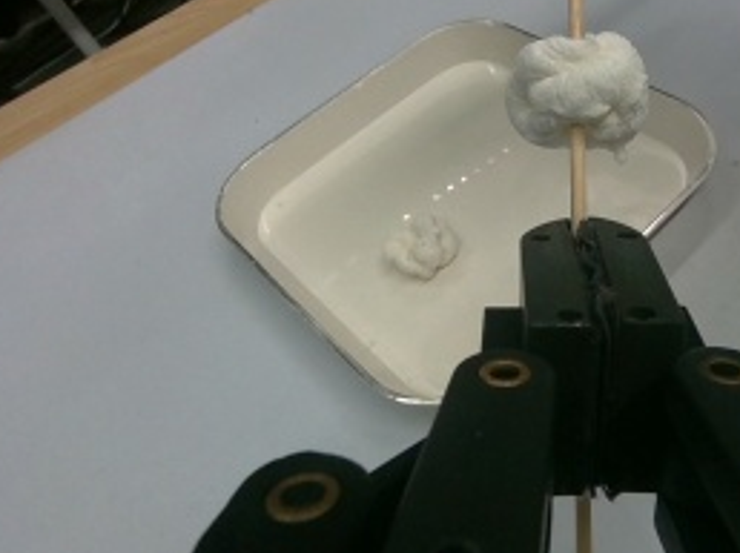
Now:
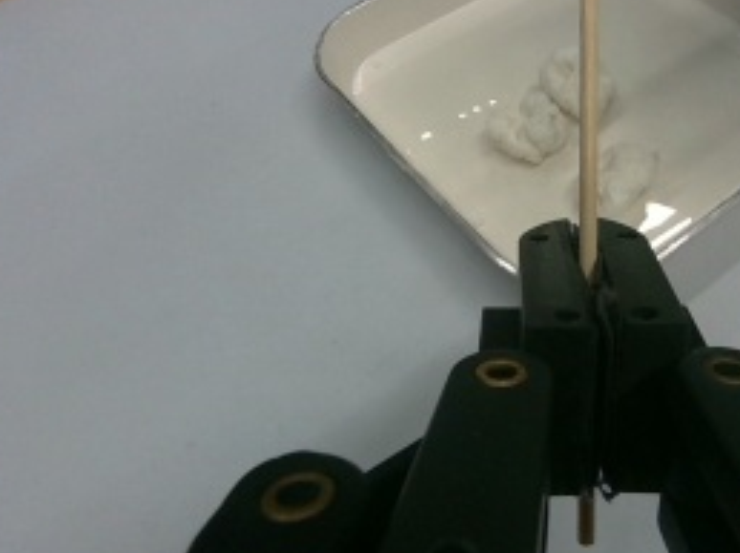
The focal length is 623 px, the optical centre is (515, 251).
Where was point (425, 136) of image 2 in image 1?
[325, 266]
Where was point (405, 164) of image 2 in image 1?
[301, 303]
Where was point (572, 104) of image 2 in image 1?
[453, 222]
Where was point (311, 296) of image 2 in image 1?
[231, 437]
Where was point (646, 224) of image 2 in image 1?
hidden
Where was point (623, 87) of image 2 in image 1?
[500, 191]
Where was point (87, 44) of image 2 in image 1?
[24, 221]
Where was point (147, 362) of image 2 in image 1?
[88, 524]
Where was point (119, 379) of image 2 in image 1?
[62, 545]
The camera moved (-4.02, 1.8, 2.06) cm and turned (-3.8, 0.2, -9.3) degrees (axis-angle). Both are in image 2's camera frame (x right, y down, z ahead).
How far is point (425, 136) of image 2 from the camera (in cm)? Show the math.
In image 1: (325, 266)
Lens distortion: small
With the camera's turn undone = (325, 266) rotated by (3.8, -0.2, 9.3) degrees = (326, 194)
Shift in x = 326 - 425 = -99 px
Pixels from centre = 326 - 515 = -189 px
Depth = (focal length × move right - pixels from centre × move ahead) / shift = (623 × (-4.02) - (-189) × 2.06) / (-99) = (-2504.46 - (-389.34)) / (-99) = -2115.12 / (-99) = 21.4 cm
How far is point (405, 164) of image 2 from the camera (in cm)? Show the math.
In image 1: (301, 303)
Lens distortion: small
With the camera's turn undone = (301, 303) rotated by (3.8, -0.2, 9.3) degrees = (297, 226)
Shift in x = 297 - 405 = -108 px
Pixels from centre = 297 - 515 = -218 px
Depth = (focal length × move right - pixels from centre × move ahead) / shift = (623 × (-4.02) - (-218) × 2.06) / (-108) = (-2504.46 - (-449.08)) / (-108) = -2055.38 / (-108) = 19.0 cm
